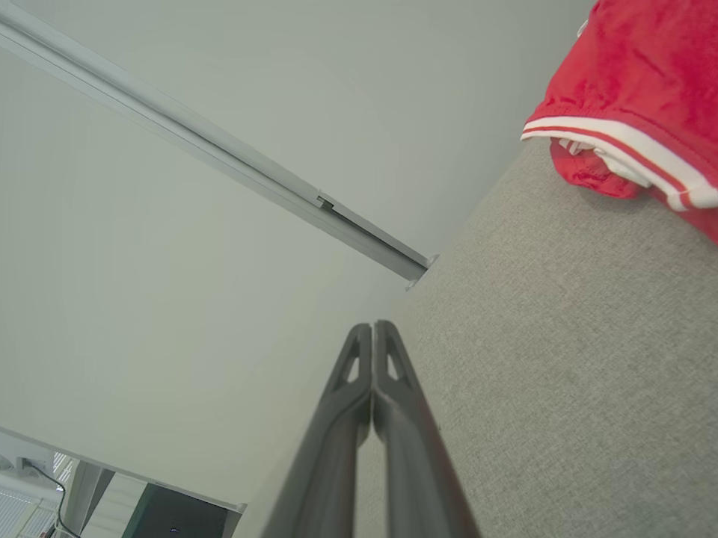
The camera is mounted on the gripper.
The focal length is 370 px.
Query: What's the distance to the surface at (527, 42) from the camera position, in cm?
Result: approximately 61.7 centimeters
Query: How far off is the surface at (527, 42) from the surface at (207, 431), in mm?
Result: approximately 1150 millimeters
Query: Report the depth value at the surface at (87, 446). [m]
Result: approximately 1.032 meters
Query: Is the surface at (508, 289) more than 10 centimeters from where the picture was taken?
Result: yes
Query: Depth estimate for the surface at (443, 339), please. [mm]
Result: approximately 316 millimeters
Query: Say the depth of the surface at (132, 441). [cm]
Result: approximately 102.1 centimeters
